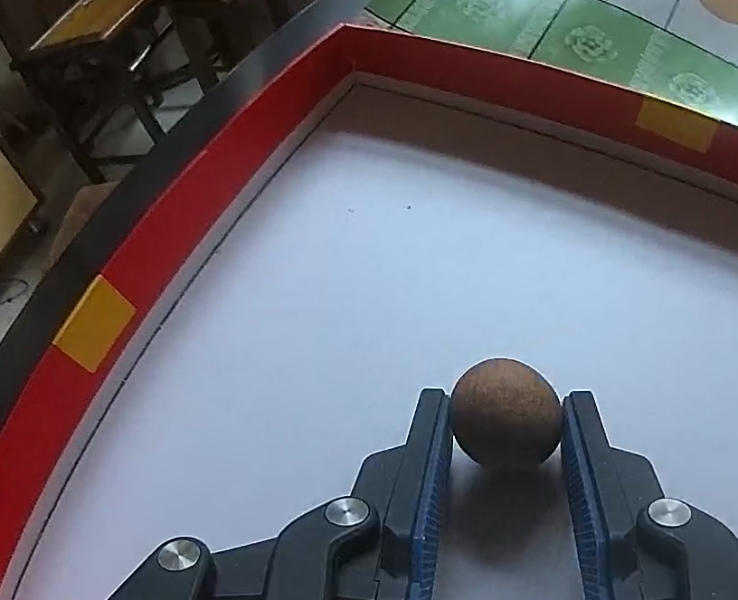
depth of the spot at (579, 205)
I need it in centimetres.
16.0 cm
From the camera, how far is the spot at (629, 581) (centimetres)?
6.5 cm
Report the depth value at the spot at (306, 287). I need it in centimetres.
16.6 cm
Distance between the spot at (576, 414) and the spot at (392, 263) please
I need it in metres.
0.076 m
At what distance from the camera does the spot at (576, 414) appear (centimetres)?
10.4 cm
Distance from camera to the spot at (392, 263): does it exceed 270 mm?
No
